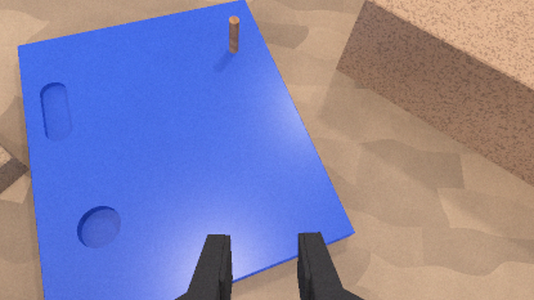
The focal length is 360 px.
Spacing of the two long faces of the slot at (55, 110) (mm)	14
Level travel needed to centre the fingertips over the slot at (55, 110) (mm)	137
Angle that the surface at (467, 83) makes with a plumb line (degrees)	0
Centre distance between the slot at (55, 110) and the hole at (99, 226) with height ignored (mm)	71
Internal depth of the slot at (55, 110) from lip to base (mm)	4
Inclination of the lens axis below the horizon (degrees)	66
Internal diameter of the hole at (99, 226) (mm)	20
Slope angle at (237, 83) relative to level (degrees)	0
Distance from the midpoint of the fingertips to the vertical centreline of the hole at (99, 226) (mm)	77
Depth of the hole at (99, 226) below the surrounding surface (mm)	6
